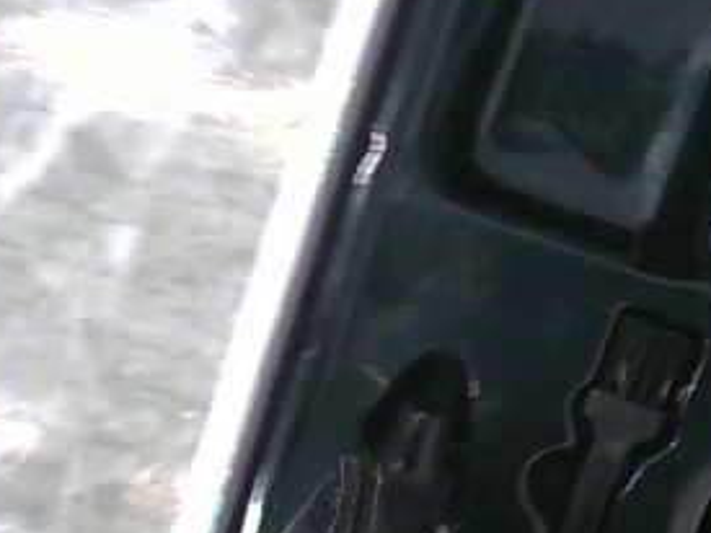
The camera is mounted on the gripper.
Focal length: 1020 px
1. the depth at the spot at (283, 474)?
I'd estimate 0.168 meters.
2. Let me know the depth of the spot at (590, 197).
About 0.197 meters.
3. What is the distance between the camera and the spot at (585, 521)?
0.162 meters.
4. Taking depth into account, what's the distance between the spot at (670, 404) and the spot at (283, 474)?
It comes to 0.064 meters.
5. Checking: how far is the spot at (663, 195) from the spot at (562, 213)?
Just about 0.019 meters.
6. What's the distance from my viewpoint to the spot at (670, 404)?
Maybe 0.160 meters.
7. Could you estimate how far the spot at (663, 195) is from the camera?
Maybe 0.195 meters.
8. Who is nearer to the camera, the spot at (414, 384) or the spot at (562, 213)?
The spot at (414, 384) is nearer.
